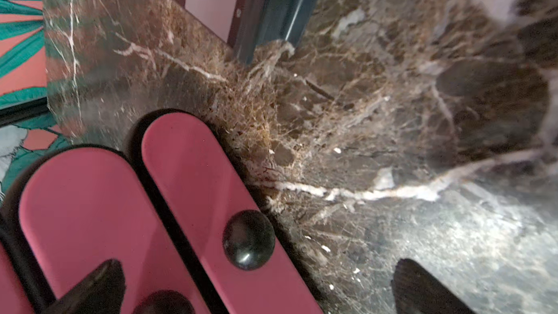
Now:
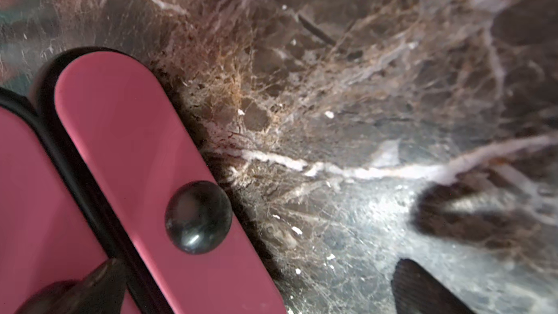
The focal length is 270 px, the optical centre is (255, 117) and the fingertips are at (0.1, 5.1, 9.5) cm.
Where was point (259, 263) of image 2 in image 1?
[300, 281]
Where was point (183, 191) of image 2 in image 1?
[235, 218]
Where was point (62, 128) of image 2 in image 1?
[146, 172]
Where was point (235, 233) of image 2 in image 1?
[279, 254]
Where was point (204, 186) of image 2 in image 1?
[251, 213]
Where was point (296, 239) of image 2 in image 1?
[326, 256]
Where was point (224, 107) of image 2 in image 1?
[258, 148]
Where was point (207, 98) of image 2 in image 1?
[245, 142]
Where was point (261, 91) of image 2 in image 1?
[285, 135]
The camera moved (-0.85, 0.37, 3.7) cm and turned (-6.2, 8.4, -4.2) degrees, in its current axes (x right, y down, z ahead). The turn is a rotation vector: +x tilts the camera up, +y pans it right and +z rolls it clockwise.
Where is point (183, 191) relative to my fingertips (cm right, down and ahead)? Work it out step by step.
Match in image 1: (235, 218)
Lens distortion: small
Without the rotation = (235, 218) rotated by (6.2, -8.4, 4.2) degrees = (190, 185)
Disparity in x = 190 - 183 = 7 px, too small to triangulate
Depth by eye ≈ 12.4 cm
Right of the camera ≈ -3.3 cm
Down from the camera ≈ 3.1 cm
Offset = (right, down, depth) - fingertips = (-3.3, 3.1, 12.4) - (0.1, 5.1, 9.5) = (-3.4, -2.0, 2.9) cm
Is that point where the fingertips would close? no
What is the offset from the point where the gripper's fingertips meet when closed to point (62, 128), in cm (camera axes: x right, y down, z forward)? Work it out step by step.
Match in image 1: (146, 172)
Lens distortion: small
Without the rotation = (146, 172) rotated by (6.2, -8.4, 4.2) degrees = (96, 135)
Disparity in x = 96 - 62 = 34 px
Pixels from centre = 96 - 255 = -159 px
Depth = (focal length · move right - pixels from centre · move ahead) / disparity = (270 · (-0.85) - (-159) · 3.7) / 34 = (-229.5 - (-588.3)) / 34 = 358.8 / 34 = 10.6 cm
Right of the camera = (x - centre x) · depth / focal length = (62 - 255) · 10.6 / 270 = -7.6 cm
Down from the camera = (y - centre y) · depth / focal length = (128 - 117) · 10.6 / 270 = 0.4 cm
Offset = (right, down, depth) - fingertips = (-7.6, 0.4, 10.6) - (0.1, 5.1, 9.5) = (-7.7, -4.7, 1.1) cm
Is that point where the fingertips would close? no
